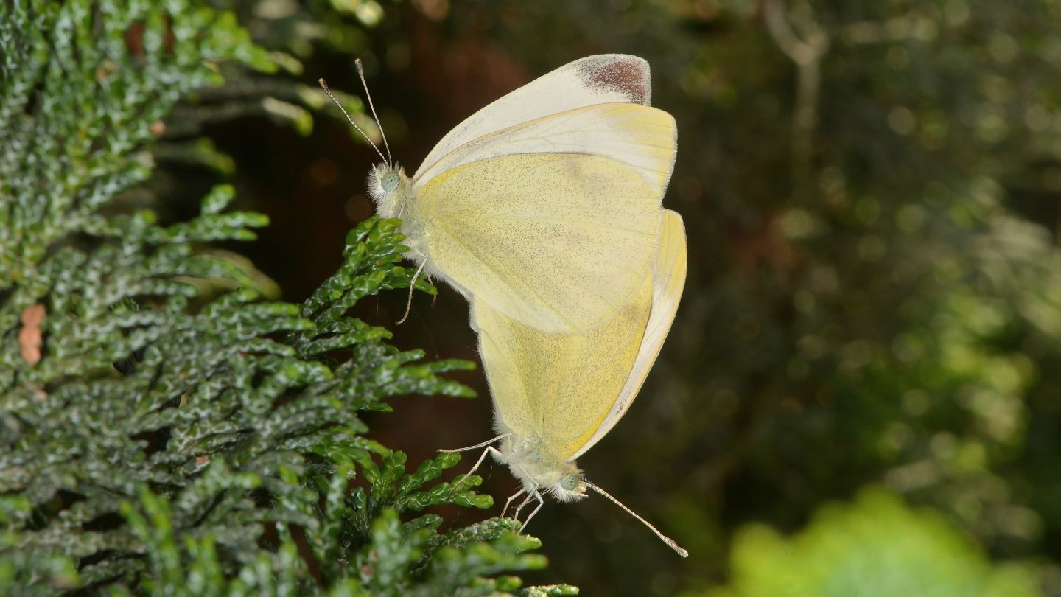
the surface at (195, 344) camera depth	73 mm
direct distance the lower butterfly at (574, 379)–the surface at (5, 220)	54 mm
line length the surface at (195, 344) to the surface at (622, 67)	53 mm
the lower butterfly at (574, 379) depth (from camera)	105 mm
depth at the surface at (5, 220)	72 mm
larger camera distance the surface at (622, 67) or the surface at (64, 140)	the surface at (622, 67)
